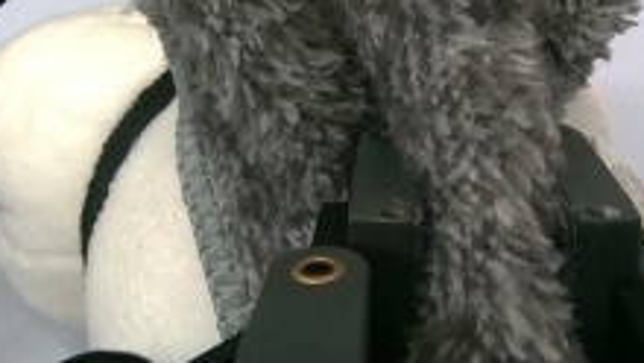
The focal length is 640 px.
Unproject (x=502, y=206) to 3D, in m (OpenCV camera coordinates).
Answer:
(0.022, 0.003, 0.074)

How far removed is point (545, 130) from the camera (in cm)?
7.8

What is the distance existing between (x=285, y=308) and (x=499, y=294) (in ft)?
0.079

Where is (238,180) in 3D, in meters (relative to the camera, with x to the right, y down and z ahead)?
(-0.012, 0.000, 0.101)

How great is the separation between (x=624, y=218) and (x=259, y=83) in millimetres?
53

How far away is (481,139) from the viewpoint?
7.6 cm

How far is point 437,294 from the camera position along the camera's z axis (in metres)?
0.076

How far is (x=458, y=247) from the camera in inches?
2.96

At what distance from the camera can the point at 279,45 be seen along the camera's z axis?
0.093 m

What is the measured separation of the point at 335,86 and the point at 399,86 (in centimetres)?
1.4

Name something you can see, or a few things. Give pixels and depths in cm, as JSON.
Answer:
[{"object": "grey cloth", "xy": [440, 45], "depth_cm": 7.9}]

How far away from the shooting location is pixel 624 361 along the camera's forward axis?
0.071m

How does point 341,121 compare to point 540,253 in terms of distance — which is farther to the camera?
point 341,121

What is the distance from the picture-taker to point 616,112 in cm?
26.1

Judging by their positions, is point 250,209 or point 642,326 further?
point 250,209

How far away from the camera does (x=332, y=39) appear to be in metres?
0.093

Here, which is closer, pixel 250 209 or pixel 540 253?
pixel 540 253
